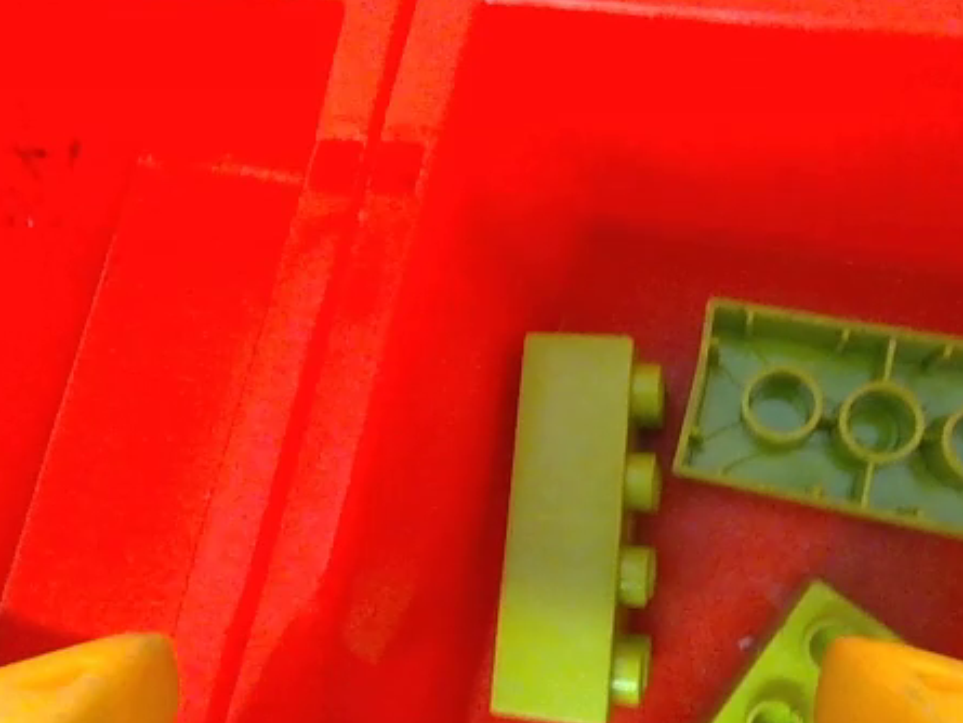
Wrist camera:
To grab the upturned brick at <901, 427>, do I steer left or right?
right
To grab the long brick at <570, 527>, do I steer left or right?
right
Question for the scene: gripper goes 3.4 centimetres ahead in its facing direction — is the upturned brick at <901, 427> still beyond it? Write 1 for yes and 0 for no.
1
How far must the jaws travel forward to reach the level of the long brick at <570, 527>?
4.5 centimetres
